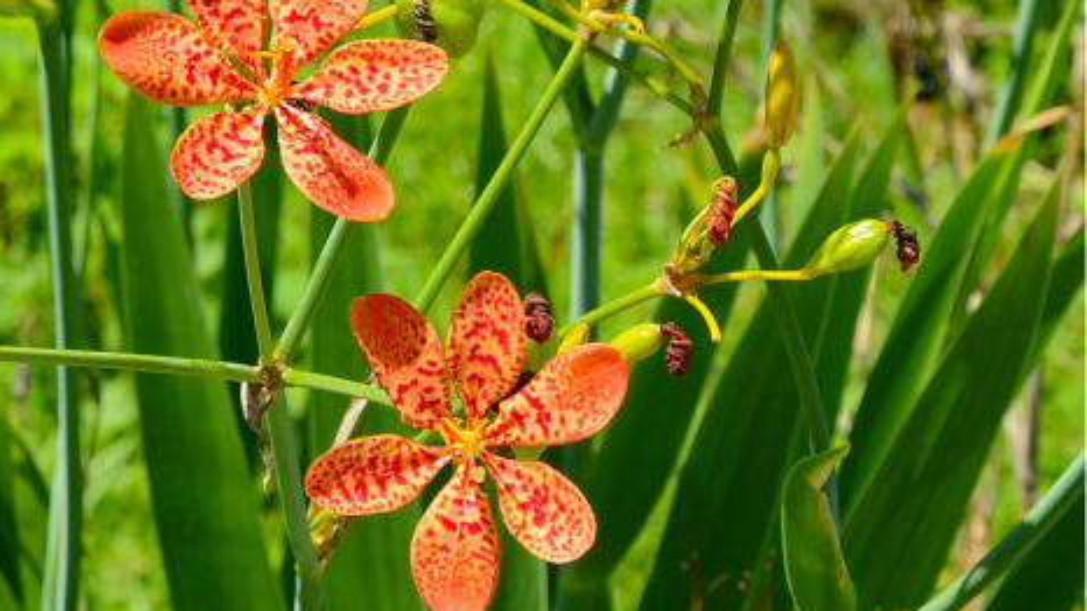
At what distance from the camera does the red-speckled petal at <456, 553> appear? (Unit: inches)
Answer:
Roughly 19.6 in
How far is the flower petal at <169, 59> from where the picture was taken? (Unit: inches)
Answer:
Roughly 20.0 in
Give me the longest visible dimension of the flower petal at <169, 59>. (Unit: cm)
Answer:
Roughly 2.9 cm
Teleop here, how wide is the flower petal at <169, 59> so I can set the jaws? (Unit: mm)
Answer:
Roughly 15 mm
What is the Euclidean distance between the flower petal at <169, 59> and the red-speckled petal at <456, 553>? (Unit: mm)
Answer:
Roughly 100 mm
